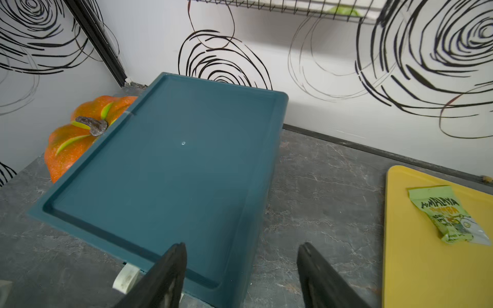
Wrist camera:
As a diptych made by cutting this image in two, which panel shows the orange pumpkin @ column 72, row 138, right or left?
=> left
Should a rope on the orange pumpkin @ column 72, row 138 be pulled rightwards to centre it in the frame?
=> yes
